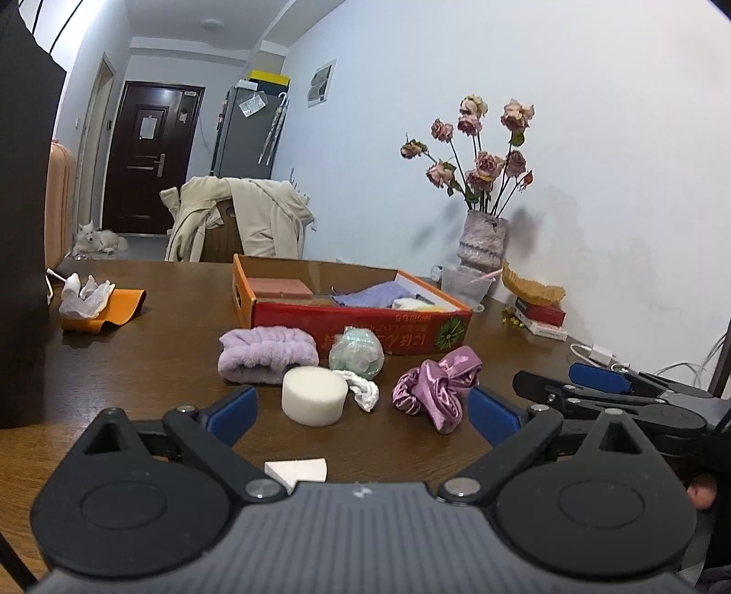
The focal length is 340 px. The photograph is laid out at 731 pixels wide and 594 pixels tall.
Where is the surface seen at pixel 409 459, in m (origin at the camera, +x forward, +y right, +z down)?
(0.272, 0.038, 0.134)

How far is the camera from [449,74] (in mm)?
1112

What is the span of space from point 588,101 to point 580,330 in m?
0.638

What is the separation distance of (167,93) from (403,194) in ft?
13.262

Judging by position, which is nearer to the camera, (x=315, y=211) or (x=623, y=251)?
(x=623, y=251)

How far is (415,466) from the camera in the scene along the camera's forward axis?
26.5cm

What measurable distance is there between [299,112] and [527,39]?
2.109 metres

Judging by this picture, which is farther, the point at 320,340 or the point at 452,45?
the point at 452,45

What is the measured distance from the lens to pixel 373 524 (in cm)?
5.0

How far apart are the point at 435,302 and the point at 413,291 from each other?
0.215 feet

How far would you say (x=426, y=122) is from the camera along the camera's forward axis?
1.248m

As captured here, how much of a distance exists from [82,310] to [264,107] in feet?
9.917

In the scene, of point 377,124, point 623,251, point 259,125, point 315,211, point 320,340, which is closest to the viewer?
point 320,340

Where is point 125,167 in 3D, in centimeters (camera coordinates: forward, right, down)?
(336.3, -311.1, -179.2)

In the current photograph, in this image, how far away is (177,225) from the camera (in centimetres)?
107.1

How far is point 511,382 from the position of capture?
456 mm

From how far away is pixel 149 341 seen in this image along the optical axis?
13.60 inches

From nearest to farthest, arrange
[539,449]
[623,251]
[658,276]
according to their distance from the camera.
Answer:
[539,449] < [658,276] < [623,251]

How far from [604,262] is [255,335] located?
0.803 meters

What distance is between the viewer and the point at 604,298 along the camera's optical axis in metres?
0.694

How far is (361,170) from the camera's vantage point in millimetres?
1650

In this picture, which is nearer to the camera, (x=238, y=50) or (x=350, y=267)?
(x=350, y=267)

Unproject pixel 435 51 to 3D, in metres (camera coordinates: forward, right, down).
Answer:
(1.166, 0.306, -1.106)
